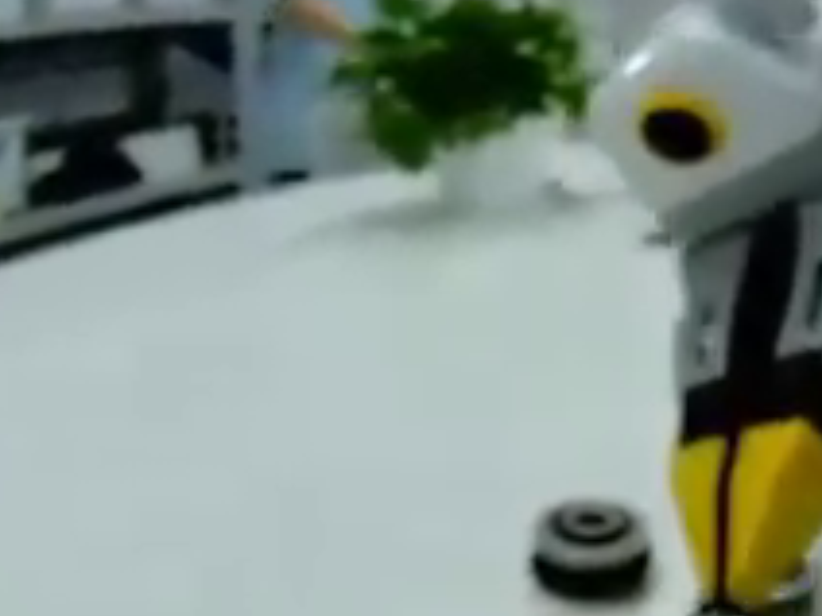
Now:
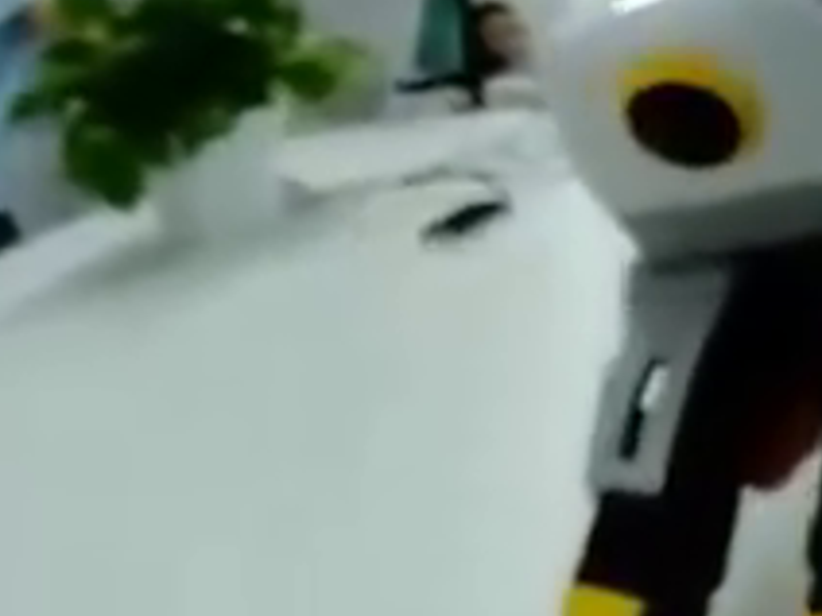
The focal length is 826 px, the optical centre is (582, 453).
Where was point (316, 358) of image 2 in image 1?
[535, 302]
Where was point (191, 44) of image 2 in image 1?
[484, 55]
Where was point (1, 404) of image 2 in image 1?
[297, 290]
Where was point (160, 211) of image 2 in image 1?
[441, 180]
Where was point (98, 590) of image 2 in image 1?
[357, 391]
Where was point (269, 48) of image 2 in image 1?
[548, 70]
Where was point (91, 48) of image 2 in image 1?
[400, 40]
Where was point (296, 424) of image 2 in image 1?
[509, 334]
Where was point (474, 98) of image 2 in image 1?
hidden
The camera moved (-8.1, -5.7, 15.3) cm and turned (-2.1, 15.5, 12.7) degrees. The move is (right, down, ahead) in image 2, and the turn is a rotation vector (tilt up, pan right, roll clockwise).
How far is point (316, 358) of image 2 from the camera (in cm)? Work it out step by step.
Match in image 1: (535, 302)
Lens distortion: too large to triangulate
Depth by eye ≈ 42.8 cm
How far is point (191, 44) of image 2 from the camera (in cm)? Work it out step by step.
Match in image 1: (484, 55)
Lens distortion: too large to triangulate
Depth by eye ≈ 62.9 cm
